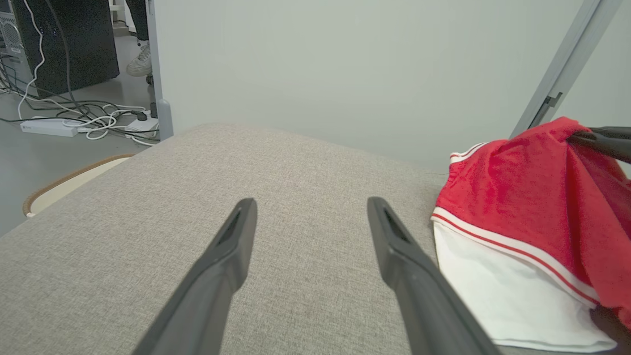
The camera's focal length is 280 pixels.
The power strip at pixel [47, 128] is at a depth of 102 centimeters.
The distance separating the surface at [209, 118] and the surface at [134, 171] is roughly 54 centimeters.
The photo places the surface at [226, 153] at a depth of 38 centimeters.
